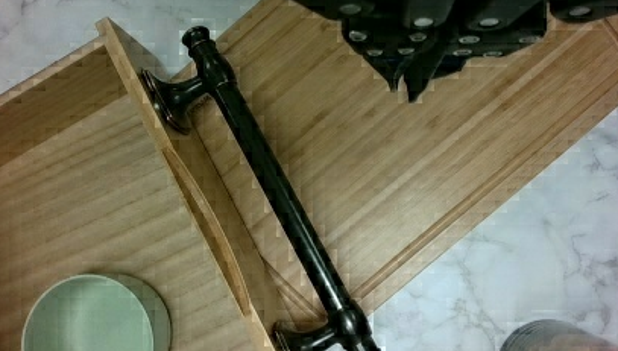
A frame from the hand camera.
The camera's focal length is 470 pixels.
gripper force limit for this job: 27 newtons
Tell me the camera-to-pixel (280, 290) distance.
~0.430 meters
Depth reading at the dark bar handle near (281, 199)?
~0.368 meters
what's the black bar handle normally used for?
pulling something open or shut
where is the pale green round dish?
it's inside the wooden drawer.
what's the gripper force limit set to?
27 newtons
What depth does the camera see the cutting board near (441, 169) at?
~0.429 meters
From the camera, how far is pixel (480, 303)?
~0.425 meters
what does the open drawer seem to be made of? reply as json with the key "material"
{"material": "wood"}
